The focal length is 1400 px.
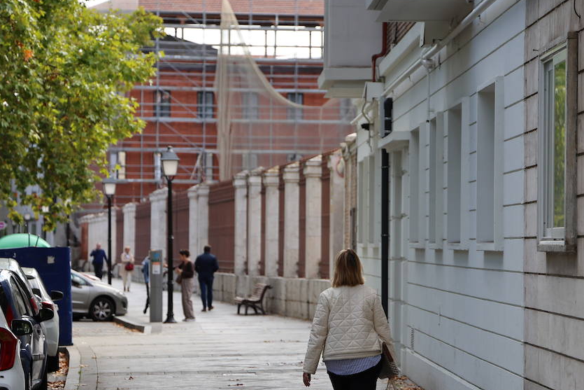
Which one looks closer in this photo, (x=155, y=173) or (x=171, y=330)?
(x=171, y=330)

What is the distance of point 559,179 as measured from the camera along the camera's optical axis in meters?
9.95

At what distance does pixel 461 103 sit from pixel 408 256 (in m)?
4.36

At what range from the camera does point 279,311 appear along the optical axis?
35567 mm

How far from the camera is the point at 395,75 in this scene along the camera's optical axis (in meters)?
19.8

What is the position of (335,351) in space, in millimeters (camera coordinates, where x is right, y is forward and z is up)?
(327, 10525, -1183)

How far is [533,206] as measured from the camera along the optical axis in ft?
35.1

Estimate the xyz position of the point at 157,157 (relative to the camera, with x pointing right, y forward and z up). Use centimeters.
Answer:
(-739, 7737, 204)

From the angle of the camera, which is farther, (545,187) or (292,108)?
(292,108)

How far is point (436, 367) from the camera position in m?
15.4

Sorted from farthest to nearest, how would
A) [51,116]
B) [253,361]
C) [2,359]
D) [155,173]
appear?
[155,173] > [51,116] > [253,361] > [2,359]

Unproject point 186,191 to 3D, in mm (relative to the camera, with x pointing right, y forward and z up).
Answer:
(-3725, 49528, 122)

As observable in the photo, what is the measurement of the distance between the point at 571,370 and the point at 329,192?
74.5 ft

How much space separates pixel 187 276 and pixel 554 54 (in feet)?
86.4

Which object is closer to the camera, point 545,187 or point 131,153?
point 545,187

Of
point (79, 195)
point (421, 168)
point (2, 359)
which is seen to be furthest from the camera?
point (79, 195)

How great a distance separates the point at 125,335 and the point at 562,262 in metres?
20.0

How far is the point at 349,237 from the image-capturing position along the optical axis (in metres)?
28.7

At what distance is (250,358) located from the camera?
72.0 ft

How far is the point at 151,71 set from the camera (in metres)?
39.3

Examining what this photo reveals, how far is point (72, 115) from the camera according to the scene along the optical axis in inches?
1165

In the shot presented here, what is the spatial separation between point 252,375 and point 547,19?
978 centimetres

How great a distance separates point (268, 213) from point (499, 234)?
81.7ft
